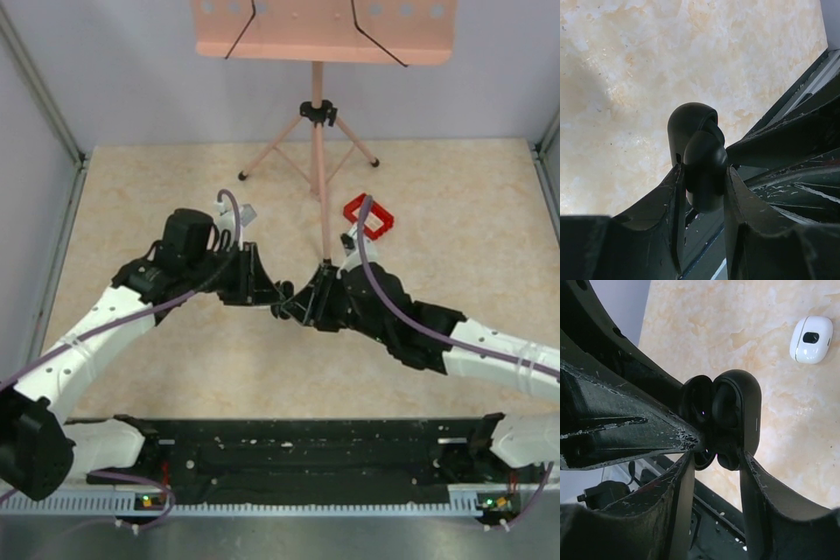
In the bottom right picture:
- On which side, left or right, of the fingers is the charging case near <738, 405>?
A: left B: right
- B: right
- In gripper-forward terms, how far away is the charging case near <738, 405> from the tips?
- 1.5 cm.
